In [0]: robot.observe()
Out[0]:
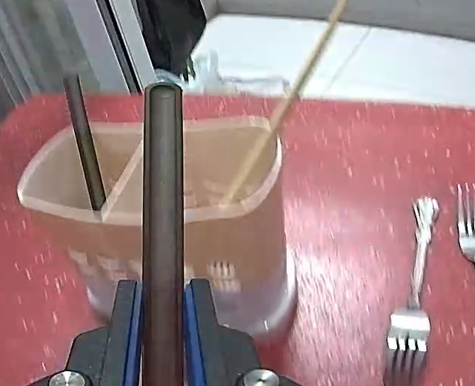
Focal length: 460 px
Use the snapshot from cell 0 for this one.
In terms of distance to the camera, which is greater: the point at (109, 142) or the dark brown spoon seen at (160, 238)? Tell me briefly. The point at (109, 142) is further.
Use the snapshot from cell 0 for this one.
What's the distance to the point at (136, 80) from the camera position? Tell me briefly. 67.3 cm.
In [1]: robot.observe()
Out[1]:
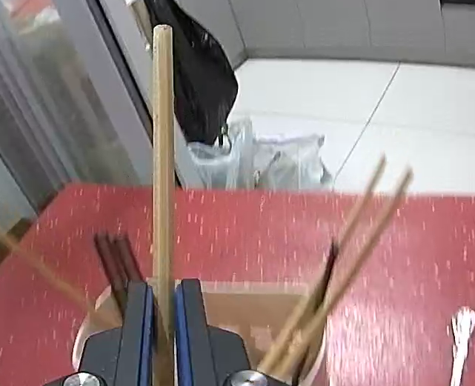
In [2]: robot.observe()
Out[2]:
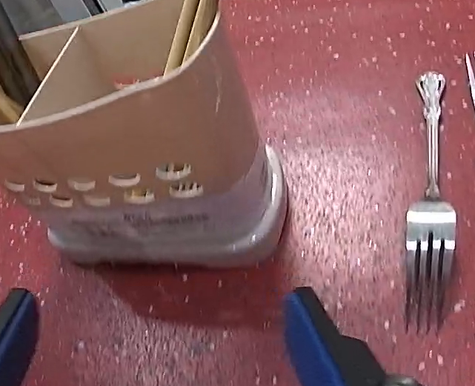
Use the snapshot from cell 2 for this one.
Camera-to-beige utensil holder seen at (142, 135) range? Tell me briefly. That's 17.7 cm.
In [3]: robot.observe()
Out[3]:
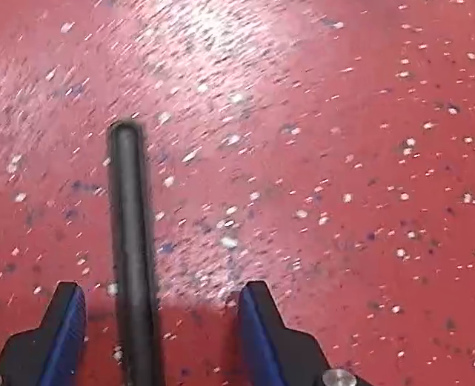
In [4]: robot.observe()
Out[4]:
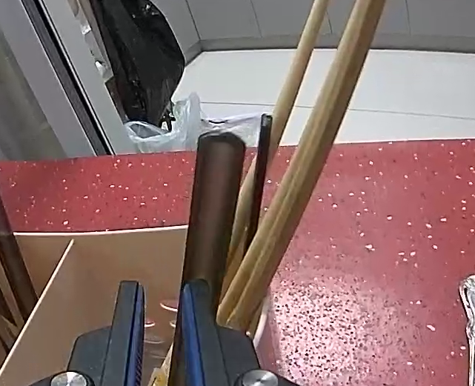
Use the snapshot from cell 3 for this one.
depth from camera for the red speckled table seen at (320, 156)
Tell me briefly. I'd estimate 16.6 cm.
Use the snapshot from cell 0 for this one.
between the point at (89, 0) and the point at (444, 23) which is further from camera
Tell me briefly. Looks like the point at (444, 23).
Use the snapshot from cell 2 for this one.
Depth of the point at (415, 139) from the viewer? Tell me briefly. Depth: 26.9 cm.
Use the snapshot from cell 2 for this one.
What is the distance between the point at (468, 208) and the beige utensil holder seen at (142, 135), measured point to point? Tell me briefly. approx 17.7 cm
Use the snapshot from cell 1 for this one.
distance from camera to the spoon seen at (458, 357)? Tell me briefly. The spoon seen at (458, 357) sits about 31.8 cm away.
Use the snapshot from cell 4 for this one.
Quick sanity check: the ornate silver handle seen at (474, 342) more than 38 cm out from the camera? no
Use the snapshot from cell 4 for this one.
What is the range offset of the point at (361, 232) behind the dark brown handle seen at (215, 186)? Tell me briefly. I'd say 20.4 cm.
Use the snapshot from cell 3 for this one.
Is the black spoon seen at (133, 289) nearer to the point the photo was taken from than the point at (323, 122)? yes
